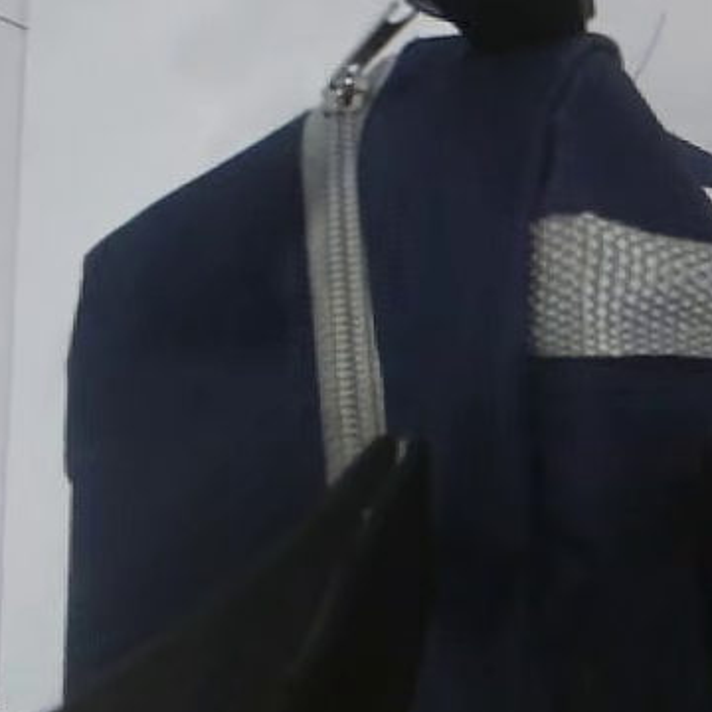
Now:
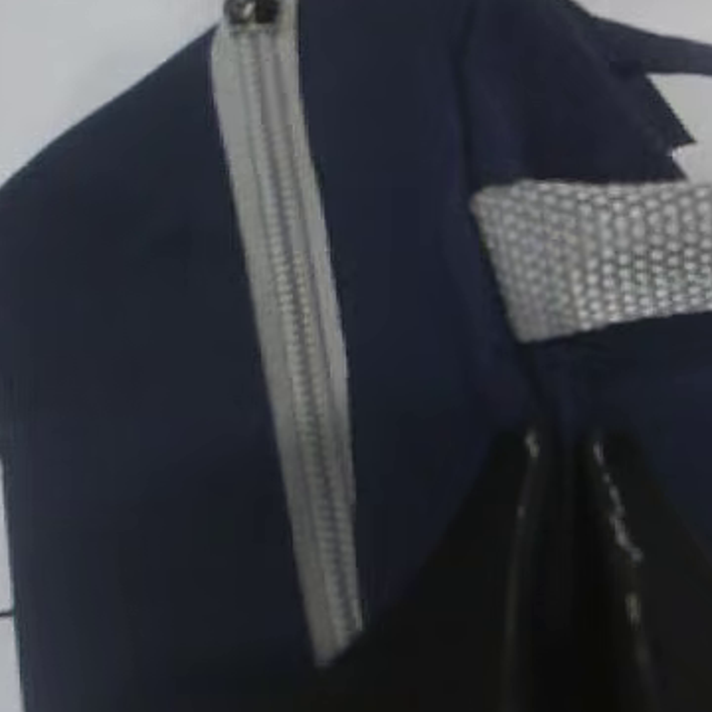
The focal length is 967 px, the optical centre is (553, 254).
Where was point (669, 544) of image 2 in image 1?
on the gripper
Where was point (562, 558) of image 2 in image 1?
on the gripper
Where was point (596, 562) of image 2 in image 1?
on the gripper
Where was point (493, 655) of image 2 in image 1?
on the gripper
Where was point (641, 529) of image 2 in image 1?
on the gripper
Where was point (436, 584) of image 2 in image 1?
on the gripper
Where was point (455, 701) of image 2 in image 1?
on the gripper
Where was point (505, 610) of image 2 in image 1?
on the gripper
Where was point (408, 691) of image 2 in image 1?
on the gripper
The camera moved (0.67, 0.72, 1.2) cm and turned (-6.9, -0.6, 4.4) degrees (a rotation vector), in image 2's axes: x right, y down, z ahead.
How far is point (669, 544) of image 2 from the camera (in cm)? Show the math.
Match in image 1: it moves with the camera, so can't triangulate
Depth by eye ≈ 9.1 cm
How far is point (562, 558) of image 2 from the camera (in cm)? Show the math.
Match in image 1: it moves with the camera, so can't triangulate
Depth by eye ≈ 9.9 cm
